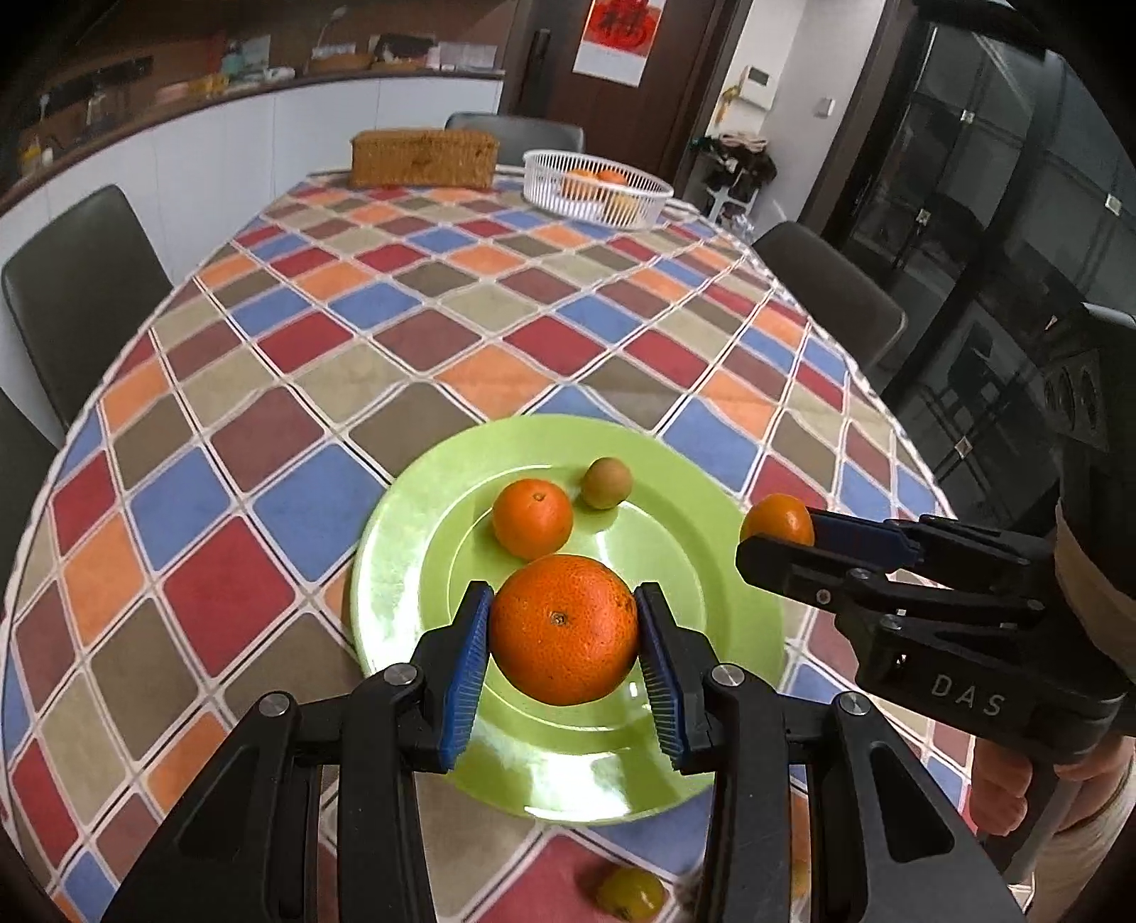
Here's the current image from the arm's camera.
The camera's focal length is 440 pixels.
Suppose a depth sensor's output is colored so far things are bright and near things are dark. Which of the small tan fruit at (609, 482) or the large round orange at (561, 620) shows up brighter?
the small tan fruit
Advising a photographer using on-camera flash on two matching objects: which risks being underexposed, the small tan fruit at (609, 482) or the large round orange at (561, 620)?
the small tan fruit
